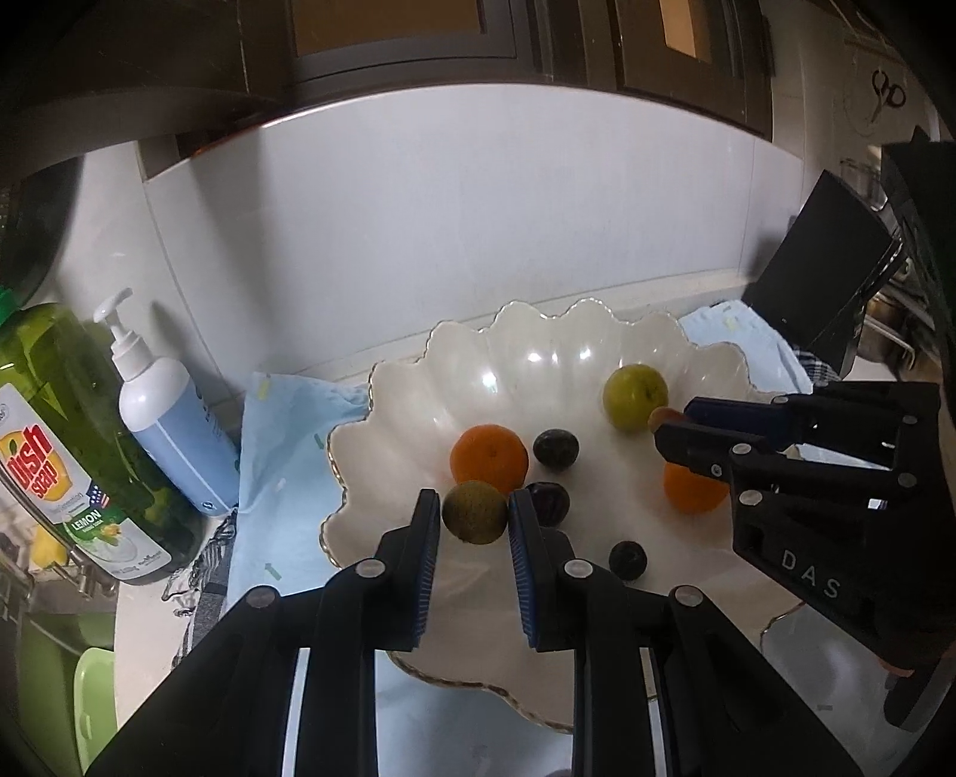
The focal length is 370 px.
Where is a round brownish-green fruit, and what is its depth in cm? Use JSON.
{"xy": [475, 513], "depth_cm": 11.2}
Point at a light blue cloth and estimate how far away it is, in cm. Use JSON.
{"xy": [287, 455], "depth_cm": 25.6}
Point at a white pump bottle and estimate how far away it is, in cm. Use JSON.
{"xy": [171, 419], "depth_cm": 17.1}
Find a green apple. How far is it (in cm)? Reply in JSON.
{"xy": [635, 398], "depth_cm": 22.8}
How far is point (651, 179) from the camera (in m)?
0.260
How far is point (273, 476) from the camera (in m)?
0.247
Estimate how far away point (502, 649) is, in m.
0.130
